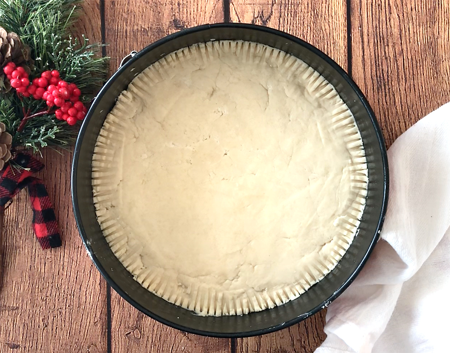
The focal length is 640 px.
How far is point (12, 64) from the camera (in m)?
0.500
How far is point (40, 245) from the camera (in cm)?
55.2
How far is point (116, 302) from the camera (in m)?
0.555
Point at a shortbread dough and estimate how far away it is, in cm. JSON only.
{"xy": [229, 178], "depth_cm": 53.9}
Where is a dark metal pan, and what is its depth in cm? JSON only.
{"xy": [254, 318], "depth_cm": 52.7}
